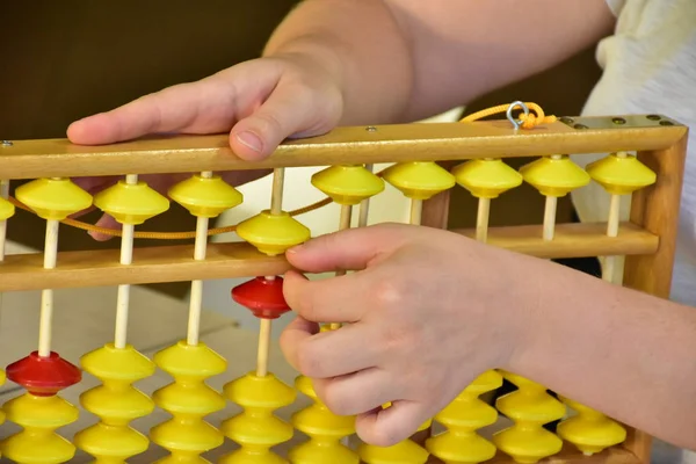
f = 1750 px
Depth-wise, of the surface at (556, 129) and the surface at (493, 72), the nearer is the surface at (556, 129).
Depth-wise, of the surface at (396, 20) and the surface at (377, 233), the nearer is the surface at (377, 233).
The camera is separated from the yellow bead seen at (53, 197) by 34.2 inches.
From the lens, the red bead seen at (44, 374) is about 35.6 inches away.
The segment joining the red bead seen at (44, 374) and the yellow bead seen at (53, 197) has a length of 3.9 inches.
